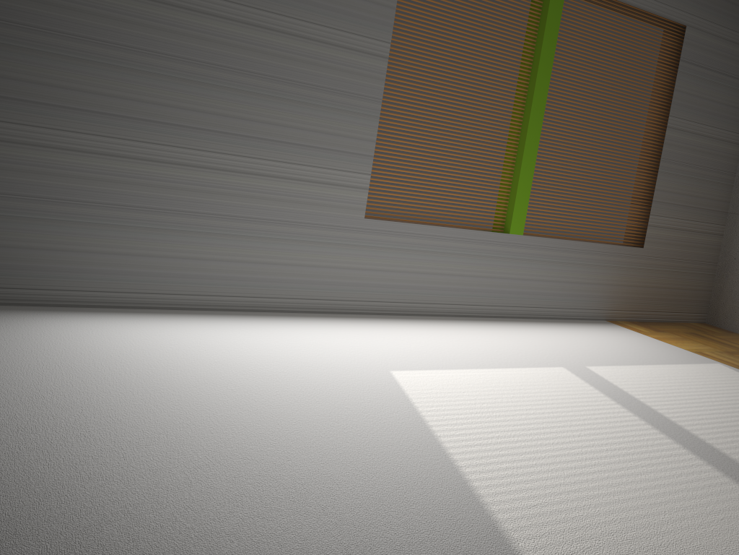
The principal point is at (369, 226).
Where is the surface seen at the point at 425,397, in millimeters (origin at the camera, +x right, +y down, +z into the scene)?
(261, 795, 2977)

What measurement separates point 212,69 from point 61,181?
1.04 meters

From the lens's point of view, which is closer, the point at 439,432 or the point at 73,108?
the point at 439,432

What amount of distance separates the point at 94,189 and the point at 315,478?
2.21 m

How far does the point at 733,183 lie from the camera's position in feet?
19.9

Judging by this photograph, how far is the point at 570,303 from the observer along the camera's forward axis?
5.32m

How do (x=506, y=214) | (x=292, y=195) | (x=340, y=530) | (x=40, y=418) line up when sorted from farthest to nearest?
(x=506, y=214), (x=292, y=195), (x=40, y=418), (x=340, y=530)

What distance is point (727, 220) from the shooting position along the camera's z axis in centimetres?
610

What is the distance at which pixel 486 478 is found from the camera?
2.26 meters

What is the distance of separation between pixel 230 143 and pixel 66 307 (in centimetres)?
130

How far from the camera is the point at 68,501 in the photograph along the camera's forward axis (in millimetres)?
1743

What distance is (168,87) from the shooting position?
360 cm

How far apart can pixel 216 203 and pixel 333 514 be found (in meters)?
2.33

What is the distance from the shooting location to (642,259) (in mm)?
5649

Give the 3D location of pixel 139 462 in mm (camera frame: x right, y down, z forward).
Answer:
(-721, 741, 2001)

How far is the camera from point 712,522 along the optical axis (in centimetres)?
218

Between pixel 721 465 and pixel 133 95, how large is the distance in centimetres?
339

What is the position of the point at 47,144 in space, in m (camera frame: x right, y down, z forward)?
(-1.70, -0.43, 3.37)

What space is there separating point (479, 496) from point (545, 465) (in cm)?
45

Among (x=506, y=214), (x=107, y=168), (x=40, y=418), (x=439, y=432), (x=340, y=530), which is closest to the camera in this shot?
(x=340, y=530)

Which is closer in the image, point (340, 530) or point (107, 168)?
point (340, 530)

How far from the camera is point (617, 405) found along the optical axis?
10.8 ft

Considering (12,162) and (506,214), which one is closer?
(12,162)
